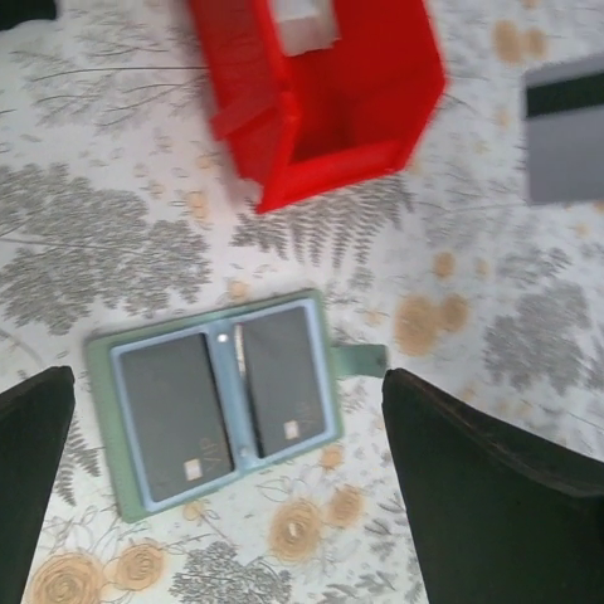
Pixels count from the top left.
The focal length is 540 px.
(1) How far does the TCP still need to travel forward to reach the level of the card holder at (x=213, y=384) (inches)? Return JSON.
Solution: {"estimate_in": 3.4}
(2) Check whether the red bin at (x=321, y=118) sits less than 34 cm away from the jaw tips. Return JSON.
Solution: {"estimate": true}
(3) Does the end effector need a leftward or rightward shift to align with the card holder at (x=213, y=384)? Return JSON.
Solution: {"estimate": "left"}
